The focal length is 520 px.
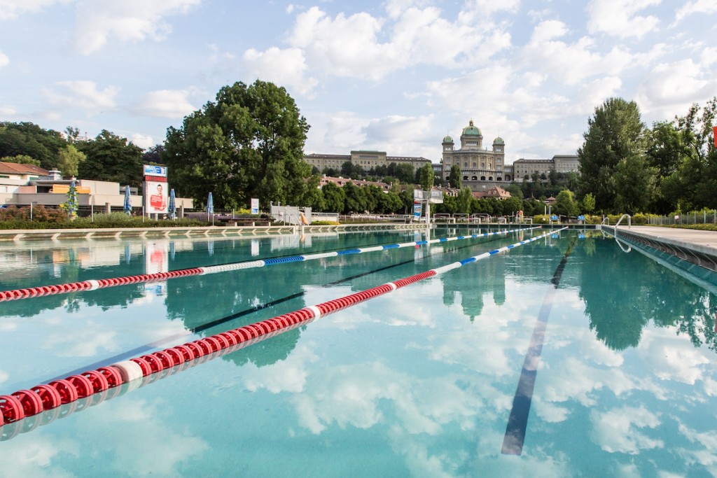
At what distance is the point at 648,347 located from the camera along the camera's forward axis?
200 inches

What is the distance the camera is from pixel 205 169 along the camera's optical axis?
3356cm

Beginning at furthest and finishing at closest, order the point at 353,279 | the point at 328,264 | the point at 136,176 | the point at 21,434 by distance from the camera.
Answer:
the point at 136,176
the point at 328,264
the point at 353,279
the point at 21,434

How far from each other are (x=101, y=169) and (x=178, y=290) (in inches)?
2109

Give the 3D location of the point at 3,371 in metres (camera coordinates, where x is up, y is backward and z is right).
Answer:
(-1.07, -4.19, -2.87)

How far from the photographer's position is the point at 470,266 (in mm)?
12914

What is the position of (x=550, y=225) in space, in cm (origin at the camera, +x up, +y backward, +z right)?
(153, -5959, 2197)

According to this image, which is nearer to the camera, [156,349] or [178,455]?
[178,455]

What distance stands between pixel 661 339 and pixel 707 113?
39.4 m

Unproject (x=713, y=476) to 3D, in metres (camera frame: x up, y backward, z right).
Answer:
(-1.18, -2.59, 1.77)

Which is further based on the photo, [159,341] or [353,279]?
[353,279]

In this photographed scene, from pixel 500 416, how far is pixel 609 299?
5.42 meters

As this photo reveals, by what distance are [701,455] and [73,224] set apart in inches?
977

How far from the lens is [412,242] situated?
23969 millimetres

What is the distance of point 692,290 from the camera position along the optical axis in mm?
9109

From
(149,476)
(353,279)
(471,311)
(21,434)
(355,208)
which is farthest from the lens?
(355,208)

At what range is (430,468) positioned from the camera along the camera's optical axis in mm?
2697

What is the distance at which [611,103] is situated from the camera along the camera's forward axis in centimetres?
5116

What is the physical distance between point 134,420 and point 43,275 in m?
8.05

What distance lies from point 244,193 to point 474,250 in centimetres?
2131

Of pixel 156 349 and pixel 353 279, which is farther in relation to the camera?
pixel 353 279

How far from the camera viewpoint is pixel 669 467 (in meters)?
2.71

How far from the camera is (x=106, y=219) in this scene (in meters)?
25.4
